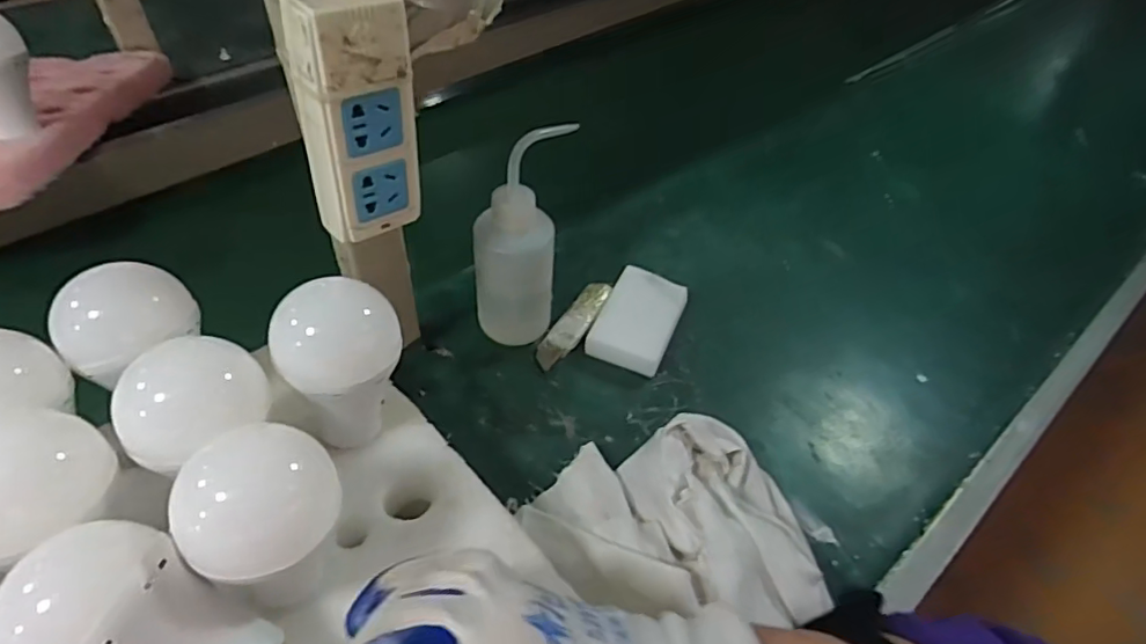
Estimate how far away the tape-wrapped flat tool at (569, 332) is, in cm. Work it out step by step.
Edges: (608, 283), (539, 366)
Physical size parallel to the image plane ~ 9.1 cm
Apparent size = sqrt((608 - 539)**2 + (366 - 283)**2) = 108 px
Focal length ~ 640 px
Distance = focal length * physical size / apparent size = 640 * 9.1 / 108 = 53.9 cm
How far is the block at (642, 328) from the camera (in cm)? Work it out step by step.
Edges: (655, 274), (615, 365)
Physical size parallel to the image plane ~ 8.6 cm
Apparent size = sqrt((655 - 615)**2 + (365 - 274)**2) = 99 px
Distance = focal length * physical size / apparent size = 640 * 8.6 / 99 = 55.6 cm
